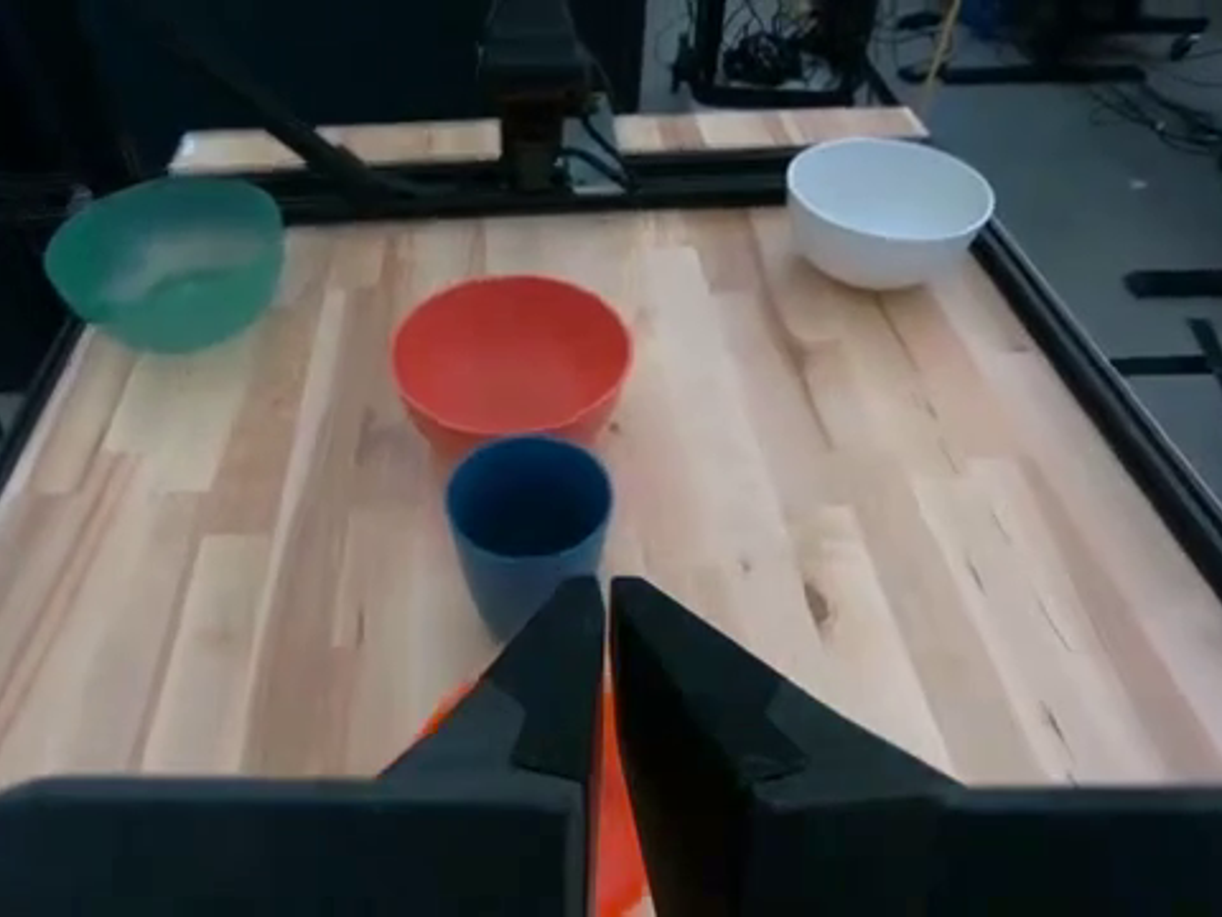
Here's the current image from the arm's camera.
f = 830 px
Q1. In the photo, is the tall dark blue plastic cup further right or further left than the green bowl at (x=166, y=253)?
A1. right

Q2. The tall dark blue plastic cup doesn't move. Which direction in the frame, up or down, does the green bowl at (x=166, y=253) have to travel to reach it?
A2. down

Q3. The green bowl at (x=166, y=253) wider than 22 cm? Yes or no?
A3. No.

